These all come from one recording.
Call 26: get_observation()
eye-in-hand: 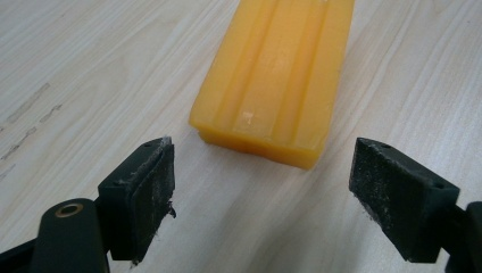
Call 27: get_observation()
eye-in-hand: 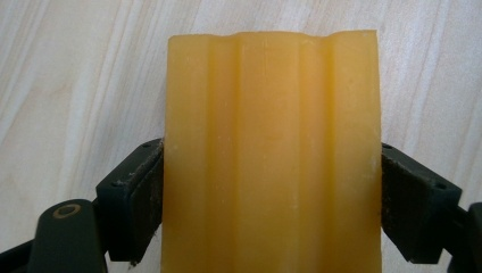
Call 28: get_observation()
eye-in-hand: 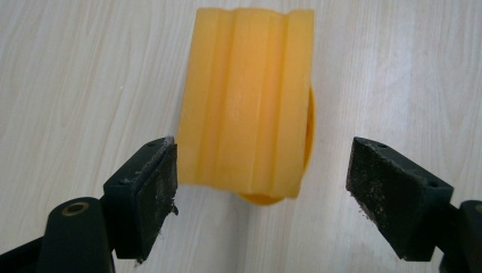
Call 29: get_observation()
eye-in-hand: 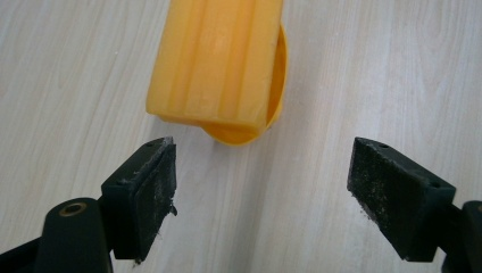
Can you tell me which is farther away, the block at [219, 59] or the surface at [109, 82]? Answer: the surface at [109, 82]
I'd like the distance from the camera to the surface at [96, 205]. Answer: approx. 64 millimetres
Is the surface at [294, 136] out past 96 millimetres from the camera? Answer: yes
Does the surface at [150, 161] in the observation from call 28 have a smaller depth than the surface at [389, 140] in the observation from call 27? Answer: yes
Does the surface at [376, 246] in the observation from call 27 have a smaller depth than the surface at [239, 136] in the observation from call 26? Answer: yes
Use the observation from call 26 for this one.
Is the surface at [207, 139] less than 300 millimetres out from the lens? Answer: yes
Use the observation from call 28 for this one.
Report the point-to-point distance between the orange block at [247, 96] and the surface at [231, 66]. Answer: approx. 20 millimetres
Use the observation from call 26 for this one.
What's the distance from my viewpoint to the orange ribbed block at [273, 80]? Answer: approx. 131 millimetres
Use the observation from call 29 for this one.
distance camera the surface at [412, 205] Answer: approx. 68 millimetres
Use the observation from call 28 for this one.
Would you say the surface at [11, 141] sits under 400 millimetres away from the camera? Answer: yes
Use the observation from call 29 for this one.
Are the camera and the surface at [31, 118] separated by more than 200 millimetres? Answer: yes
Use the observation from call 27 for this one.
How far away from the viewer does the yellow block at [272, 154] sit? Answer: approx. 72 millimetres
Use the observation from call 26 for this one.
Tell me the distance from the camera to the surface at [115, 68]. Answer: approx. 191 millimetres
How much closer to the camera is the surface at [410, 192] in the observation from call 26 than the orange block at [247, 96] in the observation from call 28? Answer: 66 millimetres
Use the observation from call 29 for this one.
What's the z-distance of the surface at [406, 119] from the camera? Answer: approx. 203 millimetres
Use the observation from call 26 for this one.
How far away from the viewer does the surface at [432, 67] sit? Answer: approx. 156 millimetres
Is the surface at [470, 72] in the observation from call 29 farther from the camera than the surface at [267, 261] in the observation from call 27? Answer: yes
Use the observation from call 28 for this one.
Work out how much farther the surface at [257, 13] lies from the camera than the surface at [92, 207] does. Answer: approx. 77 millimetres
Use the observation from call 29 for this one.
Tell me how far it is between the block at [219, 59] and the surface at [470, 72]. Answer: approx. 211 millimetres
